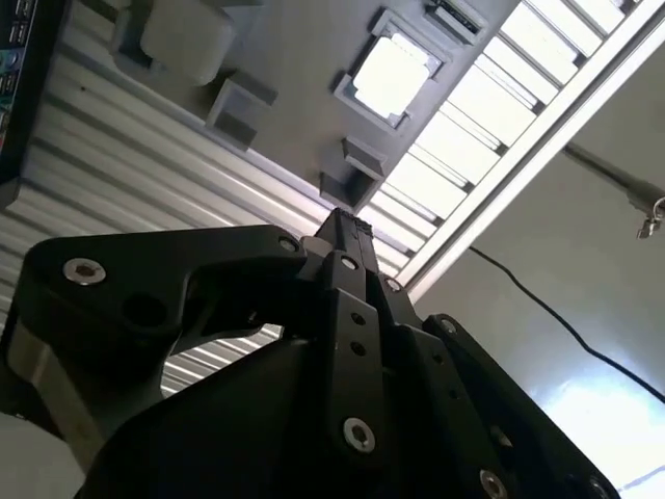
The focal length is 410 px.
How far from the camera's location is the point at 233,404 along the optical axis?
0.215ft

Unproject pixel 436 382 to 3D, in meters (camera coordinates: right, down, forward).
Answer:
(0.021, 0.027, 0.082)

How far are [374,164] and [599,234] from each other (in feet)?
4.41

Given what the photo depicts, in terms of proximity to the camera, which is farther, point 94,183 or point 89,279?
point 94,183

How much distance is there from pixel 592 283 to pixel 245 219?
149.0 cm

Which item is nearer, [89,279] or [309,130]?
[89,279]

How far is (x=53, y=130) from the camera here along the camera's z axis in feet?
1.04

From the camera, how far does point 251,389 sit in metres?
0.07

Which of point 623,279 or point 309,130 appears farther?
point 623,279

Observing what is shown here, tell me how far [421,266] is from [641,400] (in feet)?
6.56

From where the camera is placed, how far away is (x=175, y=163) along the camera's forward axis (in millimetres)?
335

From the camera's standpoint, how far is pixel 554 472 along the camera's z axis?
76 mm

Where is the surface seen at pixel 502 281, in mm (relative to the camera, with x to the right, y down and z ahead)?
(601, 114, 1443)

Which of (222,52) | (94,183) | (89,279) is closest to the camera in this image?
(89,279)

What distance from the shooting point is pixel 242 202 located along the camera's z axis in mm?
356

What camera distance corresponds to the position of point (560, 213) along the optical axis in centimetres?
130.9

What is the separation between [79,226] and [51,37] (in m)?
0.16

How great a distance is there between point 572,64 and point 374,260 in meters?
0.27

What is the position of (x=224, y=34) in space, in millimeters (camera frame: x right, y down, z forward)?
(-42, -85, 162)

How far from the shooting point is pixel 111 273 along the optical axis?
0.07 meters

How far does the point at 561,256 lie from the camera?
1396mm

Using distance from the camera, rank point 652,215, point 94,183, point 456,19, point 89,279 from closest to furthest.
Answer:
point 89,279
point 456,19
point 94,183
point 652,215

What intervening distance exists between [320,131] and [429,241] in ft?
0.47
